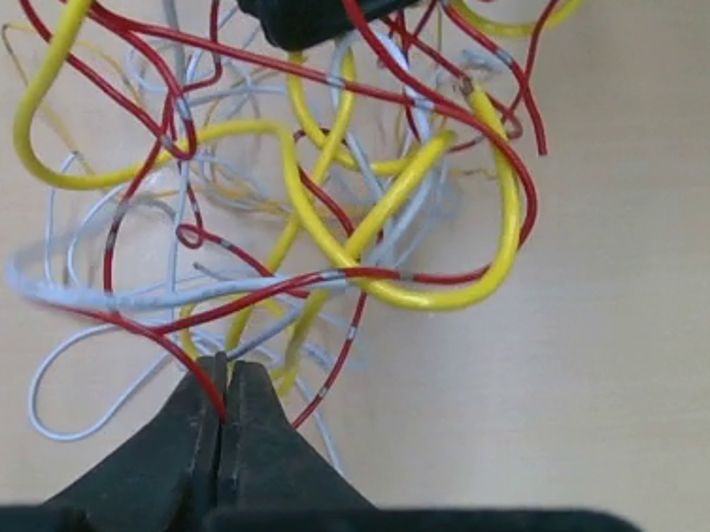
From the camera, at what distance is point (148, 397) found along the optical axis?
0.246 meters

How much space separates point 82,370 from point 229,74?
0.124 meters

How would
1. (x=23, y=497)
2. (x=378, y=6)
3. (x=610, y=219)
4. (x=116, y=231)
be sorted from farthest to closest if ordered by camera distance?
1. (x=610, y=219)
2. (x=116, y=231)
3. (x=23, y=497)
4. (x=378, y=6)

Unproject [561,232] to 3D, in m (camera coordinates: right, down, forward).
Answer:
(0.073, -0.012, 0.277)

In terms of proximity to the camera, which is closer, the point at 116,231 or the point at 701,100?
the point at 116,231

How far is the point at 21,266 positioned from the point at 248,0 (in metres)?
0.163

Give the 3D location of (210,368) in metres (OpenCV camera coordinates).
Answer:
(-0.026, 0.019, 0.131)

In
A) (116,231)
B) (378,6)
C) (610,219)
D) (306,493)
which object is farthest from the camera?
(610,219)

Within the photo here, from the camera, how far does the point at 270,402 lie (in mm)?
114

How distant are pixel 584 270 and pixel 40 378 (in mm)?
195

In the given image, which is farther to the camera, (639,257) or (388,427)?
(639,257)

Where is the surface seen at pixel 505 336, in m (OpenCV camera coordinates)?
(0.051, 0.025, 0.264)

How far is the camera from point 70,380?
0.803 feet

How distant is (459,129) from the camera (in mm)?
284

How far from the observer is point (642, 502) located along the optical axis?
0.254 metres

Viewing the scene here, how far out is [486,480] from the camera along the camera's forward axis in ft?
0.821

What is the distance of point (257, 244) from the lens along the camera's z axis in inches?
10.42

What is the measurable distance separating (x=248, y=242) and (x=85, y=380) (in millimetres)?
75

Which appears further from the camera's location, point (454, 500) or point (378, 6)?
point (454, 500)

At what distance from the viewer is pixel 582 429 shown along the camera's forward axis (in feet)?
0.847

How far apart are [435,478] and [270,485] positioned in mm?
177

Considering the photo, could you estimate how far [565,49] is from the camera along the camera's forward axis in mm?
297

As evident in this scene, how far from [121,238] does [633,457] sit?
0.192 meters
